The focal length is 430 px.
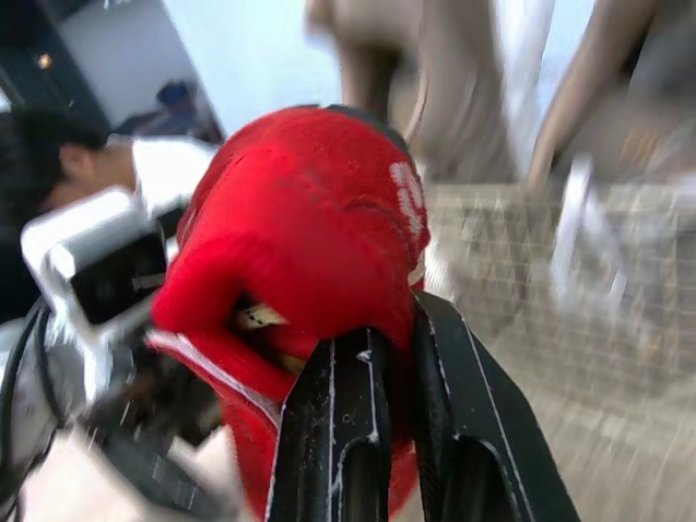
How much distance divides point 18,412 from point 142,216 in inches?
5.65

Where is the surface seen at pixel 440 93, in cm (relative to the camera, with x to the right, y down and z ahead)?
(4.3, -7.7, 19.7)

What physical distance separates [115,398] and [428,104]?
0.18m

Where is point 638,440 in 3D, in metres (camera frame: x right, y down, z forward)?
(0.173, 0.107, 0.250)

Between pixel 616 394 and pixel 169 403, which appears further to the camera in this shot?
pixel 616 394

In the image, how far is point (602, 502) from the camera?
9.07 inches

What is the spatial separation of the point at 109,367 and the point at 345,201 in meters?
0.15

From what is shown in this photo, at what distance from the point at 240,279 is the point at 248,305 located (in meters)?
0.01

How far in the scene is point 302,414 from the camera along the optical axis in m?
0.06

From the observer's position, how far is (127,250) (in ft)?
0.58

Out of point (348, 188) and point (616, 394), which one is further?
point (616, 394)

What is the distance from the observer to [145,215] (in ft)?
0.60

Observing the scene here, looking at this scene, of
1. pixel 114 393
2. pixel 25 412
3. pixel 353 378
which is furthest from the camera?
pixel 25 412

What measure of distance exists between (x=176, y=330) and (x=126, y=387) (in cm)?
11.3

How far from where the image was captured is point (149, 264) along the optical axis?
0.611 ft

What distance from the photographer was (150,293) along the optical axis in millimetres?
187

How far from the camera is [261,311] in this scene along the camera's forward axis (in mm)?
77

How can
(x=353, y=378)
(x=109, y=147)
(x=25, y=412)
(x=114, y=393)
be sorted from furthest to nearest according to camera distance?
(x=109, y=147) → (x=25, y=412) → (x=114, y=393) → (x=353, y=378)

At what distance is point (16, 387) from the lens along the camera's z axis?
225 millimetres

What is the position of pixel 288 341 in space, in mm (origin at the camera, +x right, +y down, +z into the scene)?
(-11, 15, 80)

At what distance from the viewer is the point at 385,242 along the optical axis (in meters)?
0.07

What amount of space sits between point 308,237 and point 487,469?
0.136 feet
